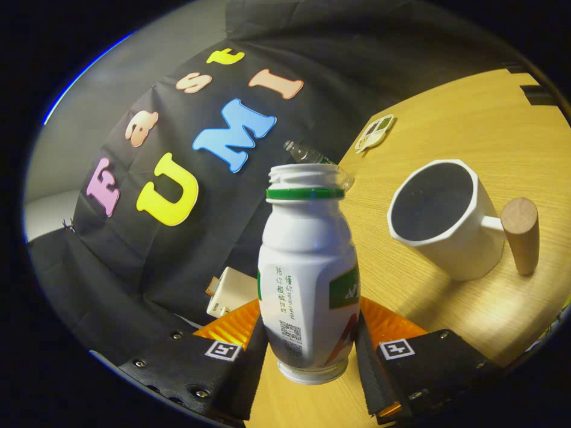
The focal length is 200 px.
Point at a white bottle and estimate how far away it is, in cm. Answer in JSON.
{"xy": [307, 258], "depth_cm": 8.2}
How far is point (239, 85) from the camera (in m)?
0.751
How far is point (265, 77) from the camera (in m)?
0.780
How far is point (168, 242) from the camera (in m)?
0.688
